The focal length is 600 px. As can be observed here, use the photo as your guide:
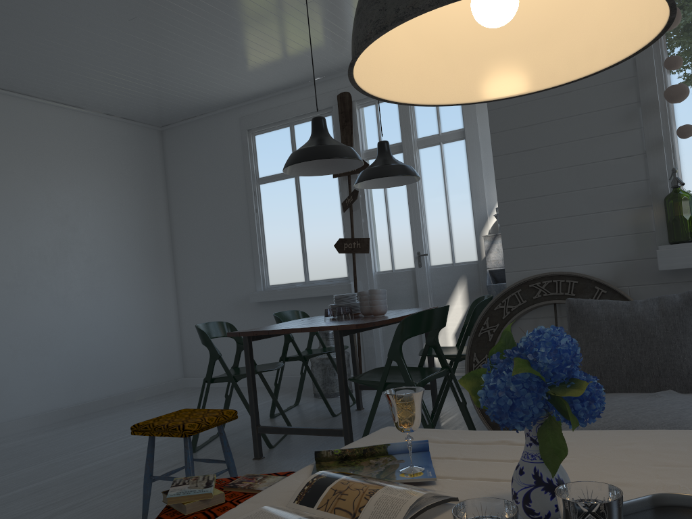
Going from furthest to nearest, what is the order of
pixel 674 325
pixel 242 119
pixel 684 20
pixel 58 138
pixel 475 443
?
pixel 242 119 → pixel 58 138 → pixel 684 20 → pixel 674 325 → pixel 475 443

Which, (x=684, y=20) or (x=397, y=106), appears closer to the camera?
(x=684, y=20)

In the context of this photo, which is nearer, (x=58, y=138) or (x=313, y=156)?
(x=313, y=156)

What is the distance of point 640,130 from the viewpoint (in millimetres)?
3398

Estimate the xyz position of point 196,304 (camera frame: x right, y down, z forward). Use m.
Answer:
(-2.05, 0.47, 8.24)

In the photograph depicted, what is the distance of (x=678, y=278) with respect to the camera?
332 cm

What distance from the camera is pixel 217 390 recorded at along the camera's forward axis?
780 centimetres

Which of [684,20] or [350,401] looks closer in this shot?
[684,20]

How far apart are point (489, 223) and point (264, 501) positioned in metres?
5.25

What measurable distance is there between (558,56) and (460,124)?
519cm

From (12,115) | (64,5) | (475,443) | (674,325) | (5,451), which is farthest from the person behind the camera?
(12,115)

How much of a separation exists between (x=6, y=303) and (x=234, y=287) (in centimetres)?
264

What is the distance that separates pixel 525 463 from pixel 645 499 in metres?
0.23

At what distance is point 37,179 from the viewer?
22.2 feet

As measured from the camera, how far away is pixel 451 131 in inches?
254

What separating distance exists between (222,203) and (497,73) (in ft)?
22.4

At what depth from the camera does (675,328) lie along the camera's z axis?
9.16 ft

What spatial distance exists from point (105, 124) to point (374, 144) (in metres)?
3.52

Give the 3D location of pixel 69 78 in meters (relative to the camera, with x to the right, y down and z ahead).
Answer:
(-2.95, -2.04, 6.39)

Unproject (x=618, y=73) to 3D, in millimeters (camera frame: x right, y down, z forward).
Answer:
(1565, -1130, 3447)

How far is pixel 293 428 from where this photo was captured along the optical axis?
415cm

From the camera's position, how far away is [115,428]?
598cm

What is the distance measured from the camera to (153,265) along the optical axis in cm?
812
